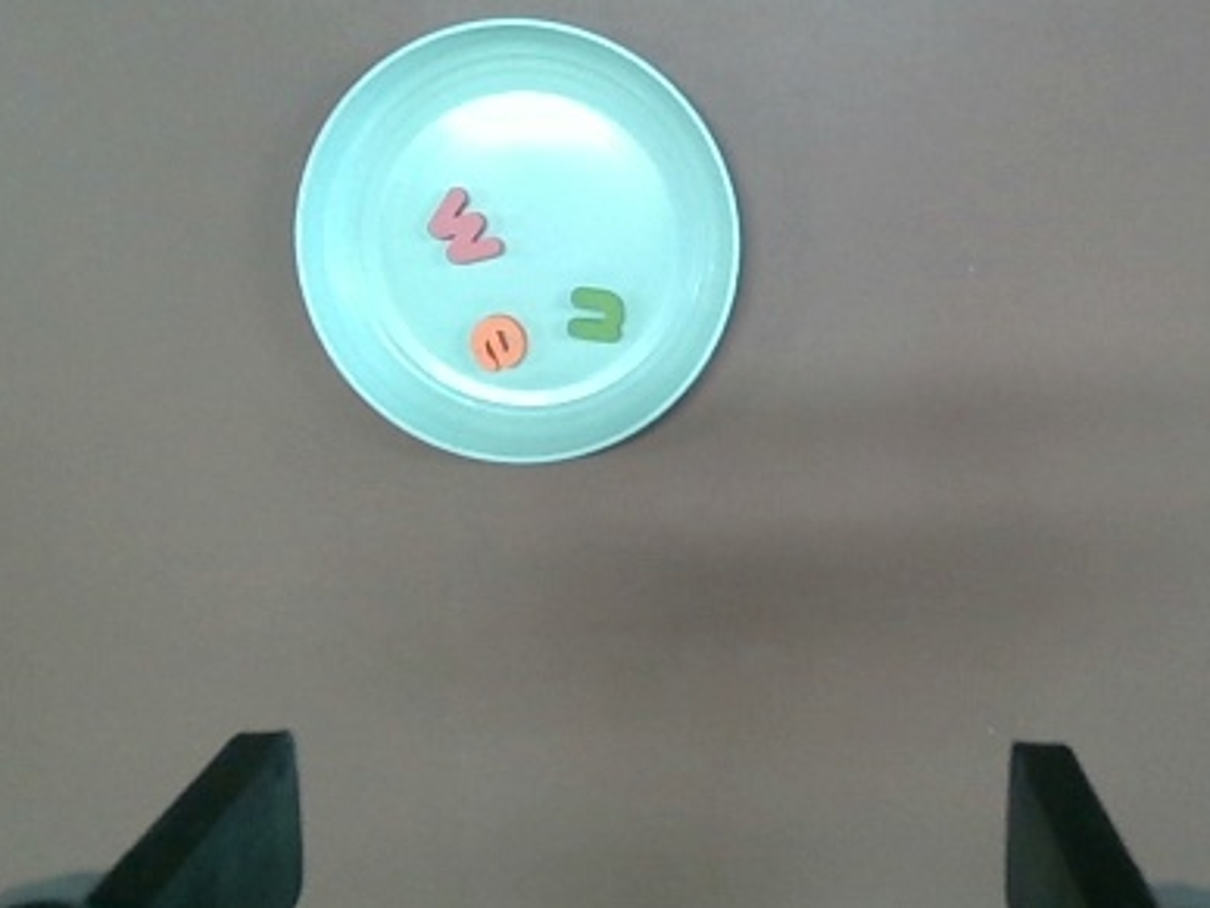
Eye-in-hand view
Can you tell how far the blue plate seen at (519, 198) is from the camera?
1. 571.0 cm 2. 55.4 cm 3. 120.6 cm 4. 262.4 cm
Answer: 2
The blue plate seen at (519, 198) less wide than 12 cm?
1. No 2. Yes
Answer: 1
